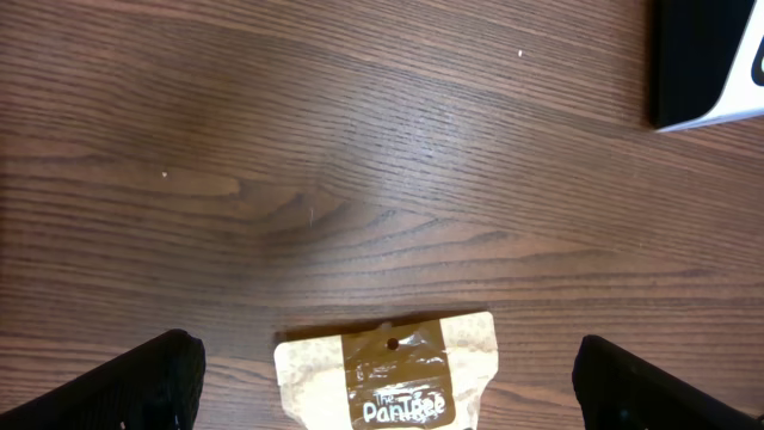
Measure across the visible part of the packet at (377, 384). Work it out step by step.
True span: about 15.7 cm
Endpoints: (282, 398), (496, 368)
Span in pixels = sqrt((496 - 282)^2 + (398 - 368)^2) = 216 px
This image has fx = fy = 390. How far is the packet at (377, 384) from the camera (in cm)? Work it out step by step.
Depth = focal length * true span / span in pixels = 390 * 15.7 / 216 = 28.3 cm
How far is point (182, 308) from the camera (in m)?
0.25
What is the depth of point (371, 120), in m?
0.25
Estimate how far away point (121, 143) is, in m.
0.23
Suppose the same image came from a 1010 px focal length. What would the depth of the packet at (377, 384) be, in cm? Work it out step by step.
Depth = focal length * true span / span in pixels = 1010 * 15.7 / 216 = 73.4 cm
